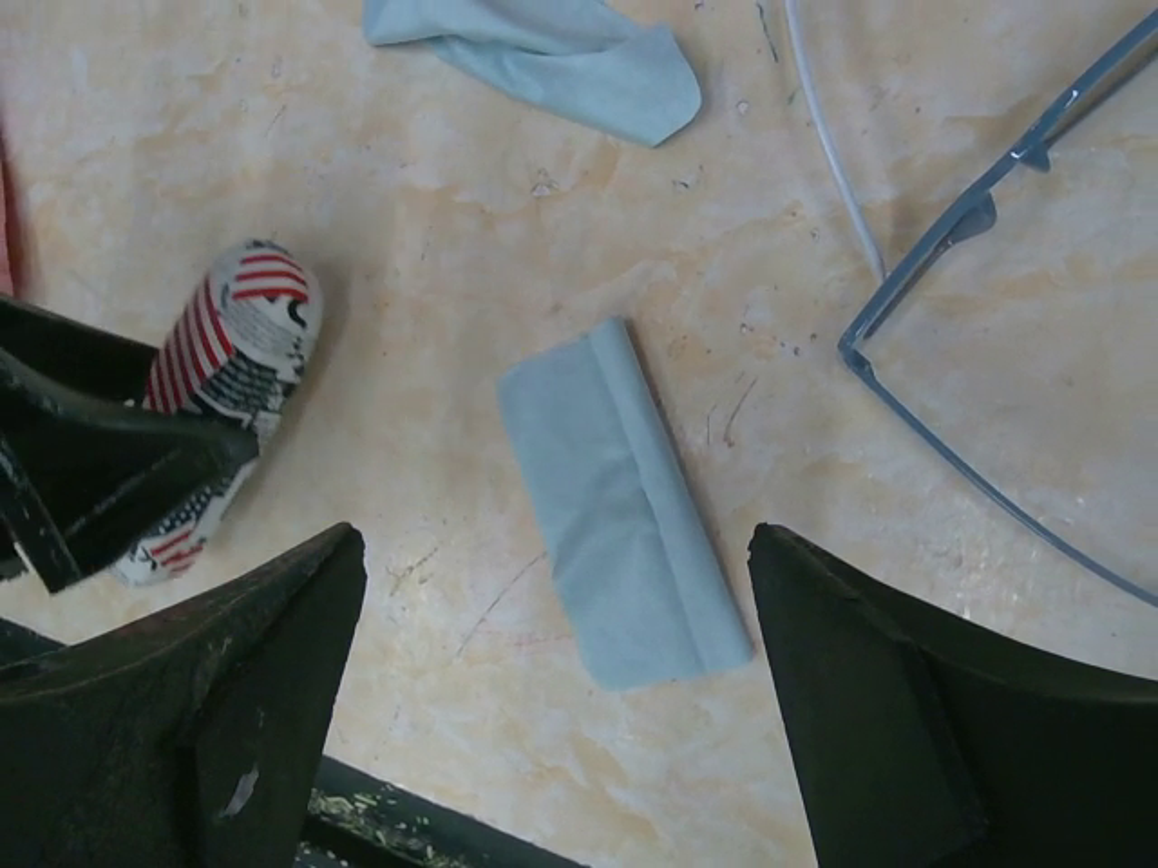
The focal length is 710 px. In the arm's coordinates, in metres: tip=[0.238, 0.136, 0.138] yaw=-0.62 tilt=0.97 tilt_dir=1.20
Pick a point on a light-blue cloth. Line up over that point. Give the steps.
Light-blue cloth: at (641, 586)
Where the gripper would land: (675, 510)
Offset right in the picture ≈ -0.013 m
Offset up in the picture ≈ -0.029 m
Picture right, in the arm's axes = (cos(yaw), sin(yaw)) = (cos(-0.62), sin(-0.62)) = (0.814, -0.581)
Picture up, in the arm's axes = (-sin(yaw), cos(yaw)) = (0.581, 0.814)
Move = offset right × picture right + offset up × picture up = -0.013 × (0.814, -0.581) + (-0.029) × (0.581, 0.814) = (-0.027, -0.016) m
Goal = tip + move = (0.238, 0.136) + (-0.027, -0.016) = (0.211, 0.120) m
Distance to move = √((-0.027)² + (-0.016)²) = 0.031 m
Lined up before the move (within 0.02 m)? 0.031 ≥ 0.02, so no
